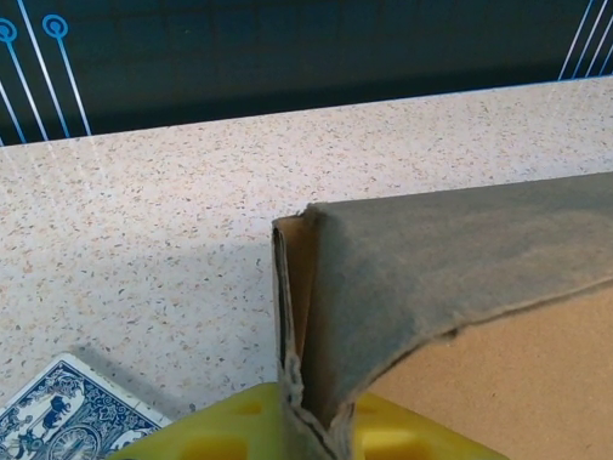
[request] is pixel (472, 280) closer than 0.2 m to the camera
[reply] yes
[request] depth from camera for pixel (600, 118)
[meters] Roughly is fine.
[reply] 0.46
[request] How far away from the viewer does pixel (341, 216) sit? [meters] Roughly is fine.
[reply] 0.09
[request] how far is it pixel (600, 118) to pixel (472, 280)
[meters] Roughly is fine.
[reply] 0.48
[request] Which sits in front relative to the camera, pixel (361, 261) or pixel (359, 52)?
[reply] pixel (361, 261)
